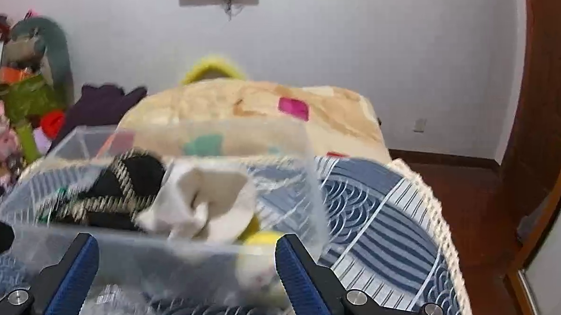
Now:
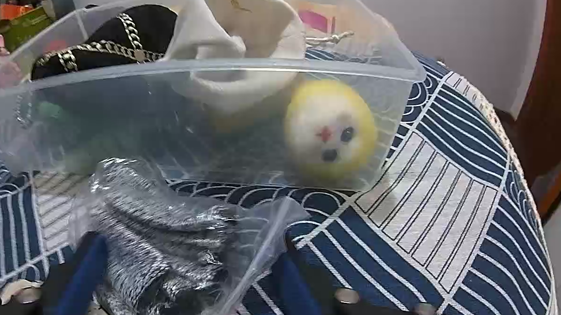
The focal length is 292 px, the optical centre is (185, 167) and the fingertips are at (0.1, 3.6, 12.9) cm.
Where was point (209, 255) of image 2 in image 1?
out of view
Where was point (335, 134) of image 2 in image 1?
[267, 279]
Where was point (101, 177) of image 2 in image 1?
[101, 299]
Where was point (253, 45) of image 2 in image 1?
[216, 200]
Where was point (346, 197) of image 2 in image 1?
[279, 312]
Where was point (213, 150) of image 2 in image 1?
[185, 276]
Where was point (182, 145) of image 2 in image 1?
[163, 276]
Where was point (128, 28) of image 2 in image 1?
[124, 180]
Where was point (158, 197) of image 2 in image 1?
out of view
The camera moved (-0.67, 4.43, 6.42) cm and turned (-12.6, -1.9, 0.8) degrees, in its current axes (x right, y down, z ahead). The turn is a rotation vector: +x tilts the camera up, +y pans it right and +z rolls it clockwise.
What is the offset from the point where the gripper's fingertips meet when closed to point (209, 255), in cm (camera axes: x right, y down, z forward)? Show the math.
Same point in image 1: out of view, so can't triangulate
Depth by eye ≈ 9.4 cm
Right of the camera ≈ 0.8 cm
Down from the camera ≈ 3.0 cm
Offset = (right, down, depth) − fingertips = (0.8, 3.0, 9.4) − (0.1, 3.6, 12.9) = (0.7, -0.6, -3.5) cm
Between the fingers? maybe
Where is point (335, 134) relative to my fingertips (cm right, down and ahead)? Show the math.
Same point in image 1: (267, 279)
Lens distortion: too large to triangulate
Depth by eye ≈ 11.0 cm
Right of the camera ≈ 6.3 cm
Down from the camera ≈ -1.4 cm
Offset = (right, down, depth) − fingertips = (6.3, -1.4, 11.0) − (0.1, 3.6, 12.9) = (6.2, -5.0, -1.9) cm
Between the fingers? no
